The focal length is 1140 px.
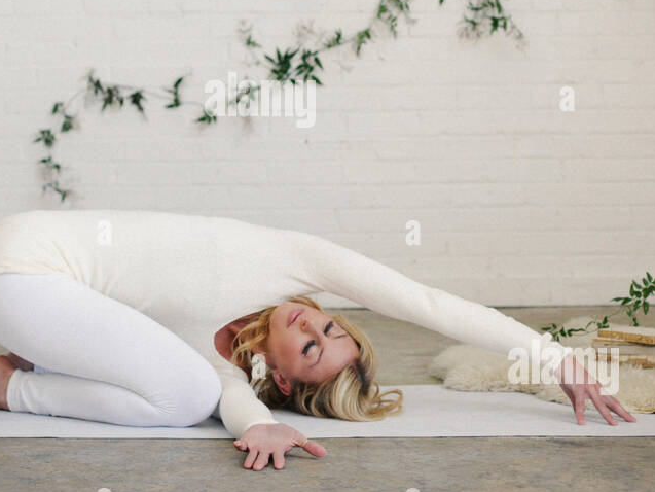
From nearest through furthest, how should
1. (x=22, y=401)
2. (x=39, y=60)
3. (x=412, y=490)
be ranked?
1. (x=412, y=490)
2. (x=22, y=401)
3. (x=39, y=60)

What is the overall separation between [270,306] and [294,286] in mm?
75

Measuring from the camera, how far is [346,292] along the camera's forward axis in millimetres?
2455

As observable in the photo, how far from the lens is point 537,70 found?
449cm

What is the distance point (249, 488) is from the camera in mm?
2106

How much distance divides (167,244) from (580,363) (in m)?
0.94

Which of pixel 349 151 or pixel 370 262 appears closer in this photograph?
pixel 370 262

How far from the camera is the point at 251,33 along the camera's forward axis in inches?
172

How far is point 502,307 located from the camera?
456 centimetres

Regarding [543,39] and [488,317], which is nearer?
[488,317]

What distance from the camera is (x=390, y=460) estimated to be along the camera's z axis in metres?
2.31

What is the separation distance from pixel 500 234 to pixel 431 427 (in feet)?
6.82

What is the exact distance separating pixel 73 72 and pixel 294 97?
2.83ft

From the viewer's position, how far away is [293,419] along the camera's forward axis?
2.64m

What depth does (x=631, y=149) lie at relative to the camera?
4550 millimetres

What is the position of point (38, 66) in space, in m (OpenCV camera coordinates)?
(-1.12, -0.69, 4.33)

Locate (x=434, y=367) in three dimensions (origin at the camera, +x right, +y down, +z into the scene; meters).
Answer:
(0.30, 0.34, 3.25)

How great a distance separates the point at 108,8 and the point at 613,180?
208 cm

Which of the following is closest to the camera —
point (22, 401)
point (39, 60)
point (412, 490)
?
point (412, 490)

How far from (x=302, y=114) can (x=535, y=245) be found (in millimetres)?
1045

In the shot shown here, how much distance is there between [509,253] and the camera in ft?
14.9

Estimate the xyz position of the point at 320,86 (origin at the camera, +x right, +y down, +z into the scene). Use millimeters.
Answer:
(-28, -618, 4427)

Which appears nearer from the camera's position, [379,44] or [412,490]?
[412,490]
